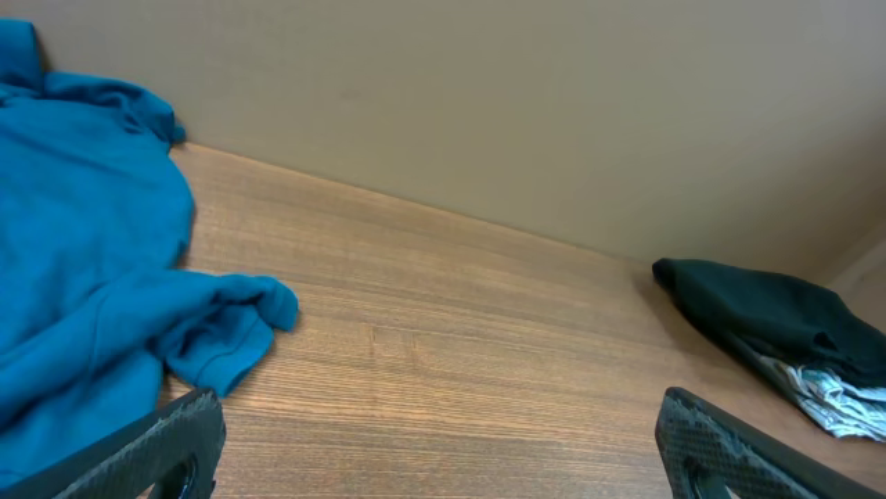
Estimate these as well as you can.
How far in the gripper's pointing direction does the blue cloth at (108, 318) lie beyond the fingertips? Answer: The blue cloth at (108, 318): 13.2 centimetres.
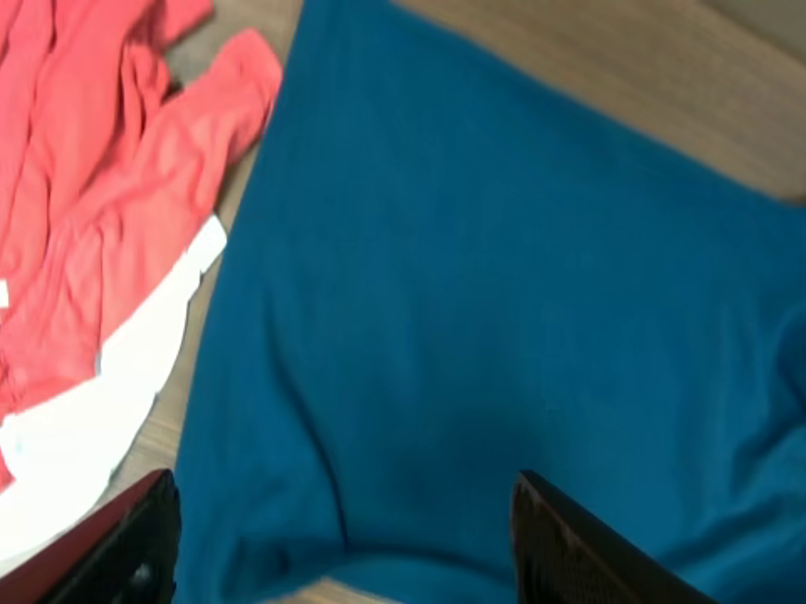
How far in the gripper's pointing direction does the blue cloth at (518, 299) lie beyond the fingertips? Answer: The blue cloth at (518, 299): 34.3 centimetres.
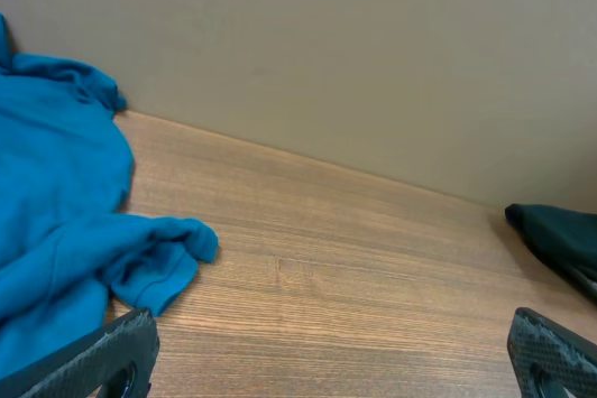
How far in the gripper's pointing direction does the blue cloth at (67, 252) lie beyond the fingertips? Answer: The blue cloth at (67, 252): 13.3 centimetres.
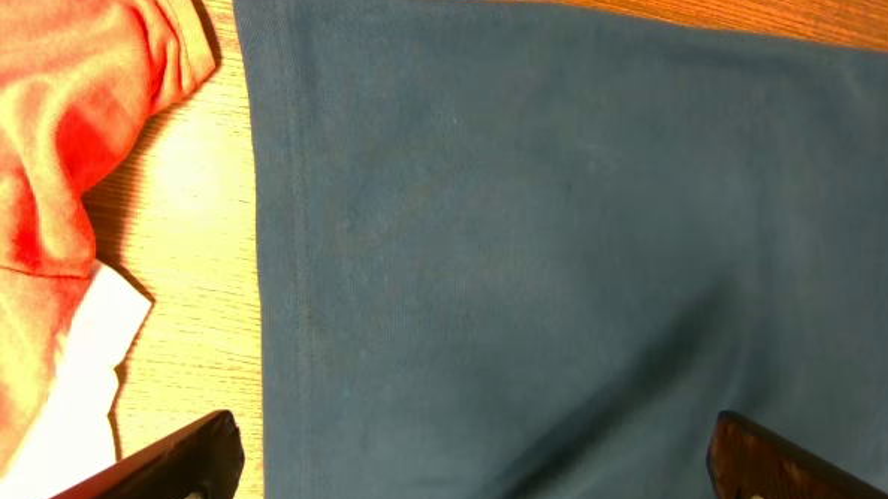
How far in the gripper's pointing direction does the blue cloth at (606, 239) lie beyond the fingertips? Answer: The blue cloth at (606, 239): 14.6 centimetres.
